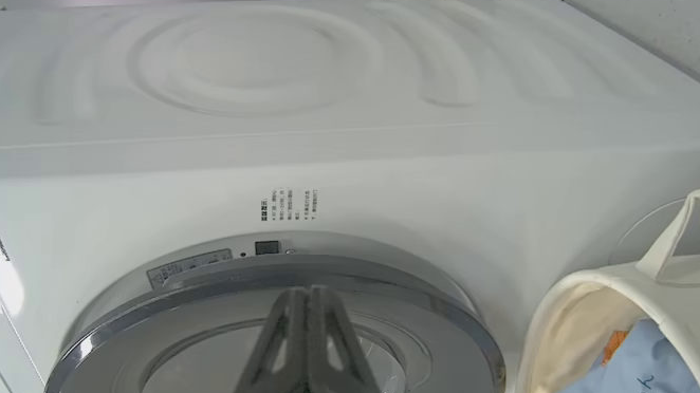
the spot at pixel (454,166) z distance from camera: 435 millimeters
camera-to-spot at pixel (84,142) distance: 411 millimeters
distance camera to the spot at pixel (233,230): 433 millimeters
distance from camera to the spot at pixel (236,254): 445 millimeters
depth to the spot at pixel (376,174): 426 millimeters
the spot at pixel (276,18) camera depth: 688 millimeters
